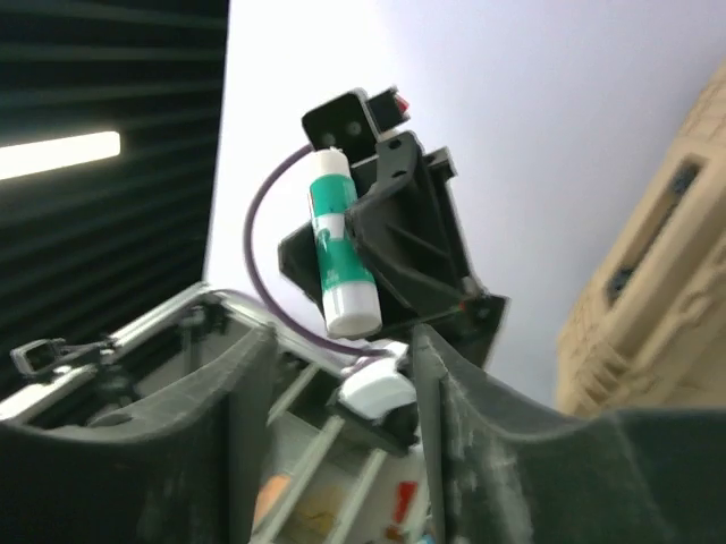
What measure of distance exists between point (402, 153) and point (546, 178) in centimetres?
49.9

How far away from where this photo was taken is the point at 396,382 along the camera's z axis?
0.434 meters

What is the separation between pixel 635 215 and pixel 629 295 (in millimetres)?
157

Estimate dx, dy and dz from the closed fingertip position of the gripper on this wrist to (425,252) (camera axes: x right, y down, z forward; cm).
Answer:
(3.3, -3.0, 5.4)

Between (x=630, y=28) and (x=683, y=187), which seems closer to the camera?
(x=683, y=187)

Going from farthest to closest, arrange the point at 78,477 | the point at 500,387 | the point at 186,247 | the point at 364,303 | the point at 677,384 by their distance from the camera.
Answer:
the point at 186,247
the point at 677,384
the point at 364,303
the point at 500,387
the point at 78,477

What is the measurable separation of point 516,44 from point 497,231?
0.271 metres

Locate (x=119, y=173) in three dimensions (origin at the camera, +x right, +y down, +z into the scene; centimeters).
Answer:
(-149.2, -61.2, 266.3)

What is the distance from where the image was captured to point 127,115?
255.2 centimetres

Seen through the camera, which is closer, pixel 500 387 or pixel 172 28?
pixel 500 387

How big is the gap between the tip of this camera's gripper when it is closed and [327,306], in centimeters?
1.2

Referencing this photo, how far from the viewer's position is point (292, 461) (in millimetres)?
2714

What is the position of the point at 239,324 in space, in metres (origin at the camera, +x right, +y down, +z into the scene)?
(-0.295, 0.115, 1.036)

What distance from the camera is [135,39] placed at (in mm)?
2429

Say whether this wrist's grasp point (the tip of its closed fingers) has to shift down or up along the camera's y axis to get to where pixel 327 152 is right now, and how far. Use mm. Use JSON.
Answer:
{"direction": "up", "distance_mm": 69}

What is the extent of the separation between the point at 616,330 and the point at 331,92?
0.558 metres

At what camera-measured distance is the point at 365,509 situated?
2618mm

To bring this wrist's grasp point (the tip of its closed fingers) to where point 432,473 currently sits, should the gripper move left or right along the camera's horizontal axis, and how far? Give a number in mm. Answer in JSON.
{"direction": "right", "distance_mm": 21}

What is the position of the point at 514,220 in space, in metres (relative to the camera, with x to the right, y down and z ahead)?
(0.233, -0.086, 0.699)

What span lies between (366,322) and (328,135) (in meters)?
0.165

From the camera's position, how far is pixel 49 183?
7.720 ft

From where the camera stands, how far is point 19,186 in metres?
2.245

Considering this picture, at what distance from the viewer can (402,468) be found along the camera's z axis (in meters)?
2.834

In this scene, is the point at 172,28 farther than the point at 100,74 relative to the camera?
Yes

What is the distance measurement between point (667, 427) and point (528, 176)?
68.6 cm

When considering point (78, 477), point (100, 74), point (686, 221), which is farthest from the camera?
point (100, 74)

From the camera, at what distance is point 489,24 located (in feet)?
1.976
